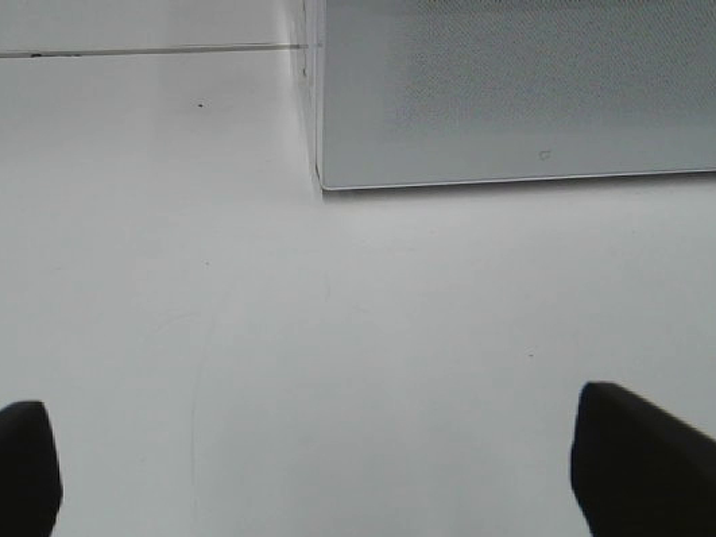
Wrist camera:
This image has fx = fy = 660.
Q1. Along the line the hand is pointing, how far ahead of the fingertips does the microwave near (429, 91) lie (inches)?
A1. roughly 15.2 in

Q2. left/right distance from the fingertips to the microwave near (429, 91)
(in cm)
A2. right 8.4 cm

